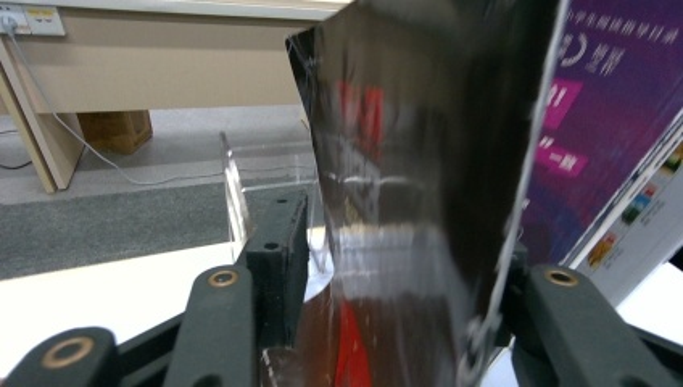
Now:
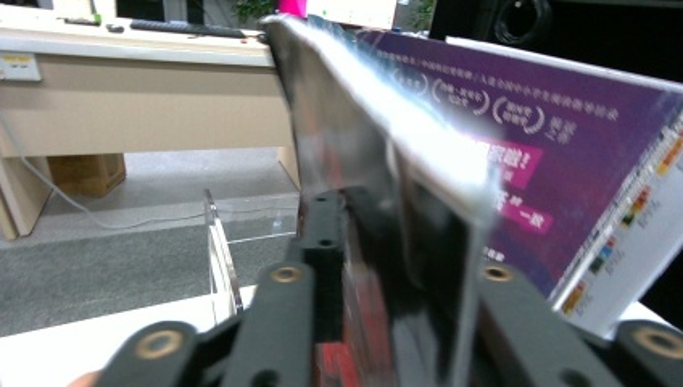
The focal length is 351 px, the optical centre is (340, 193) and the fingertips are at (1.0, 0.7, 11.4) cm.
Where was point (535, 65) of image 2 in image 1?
out of view
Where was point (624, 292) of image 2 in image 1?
[658, 246]
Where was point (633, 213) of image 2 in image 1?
[680, 159]
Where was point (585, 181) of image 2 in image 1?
[628, 116]
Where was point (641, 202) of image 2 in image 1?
out of view
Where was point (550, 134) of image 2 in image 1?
[591, 65]
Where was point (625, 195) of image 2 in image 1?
[676, 131]
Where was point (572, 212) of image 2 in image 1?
[610, 151]
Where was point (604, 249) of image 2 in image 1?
[642, 198]
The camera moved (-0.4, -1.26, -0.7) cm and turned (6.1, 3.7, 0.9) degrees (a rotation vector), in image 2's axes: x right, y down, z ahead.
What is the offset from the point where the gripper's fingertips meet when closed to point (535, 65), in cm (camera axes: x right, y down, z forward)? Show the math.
In image 1: out of view, so can't triangulate
Depth by eye ≈ 18.0 cm
Right of the camera ≈ 10.1 cm
Down from the camera ≈ -6.7 cm
Offset = (right, down, depth) − fingertips = (10.1, -6.7, 18.0) − (1.0, 0.7, 11.4) = (9.1, -7.4, 6.6) cm
Would the fingertips close on that exact spot? no
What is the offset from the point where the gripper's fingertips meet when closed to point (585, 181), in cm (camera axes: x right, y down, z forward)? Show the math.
In image 1: (628, 116)
Lens distortion: small
Corrected for the turn = (628, 116) rotated by (-6.1, -3.7, -0.9) degrees = (587, 153)
Parallax in y = 153 − 181 = -28 px
Pixels from centre = 153 − 193 = -40 px
Depth = (focal length × move down − pixels from centre × move ahead) ÷ parallax = (351 × (-1.26) − (-40) × (-0.7)) ÷ (-28) = (-442.26 − 28) ÷ (-28) = -470.26 ÷ (-28) = 16.8 cm
Right of the camera ≈ 11.9 cm
Down from the camera ≈ -0.6 cm
Offset = (right, down, depth) − fingertips = (11.9, -0.6, 16.8) − (1.0, 0.7, 11.4) = (10.9, -1.3, 5.4) cm
Would the fingertips close on that exact spot? no
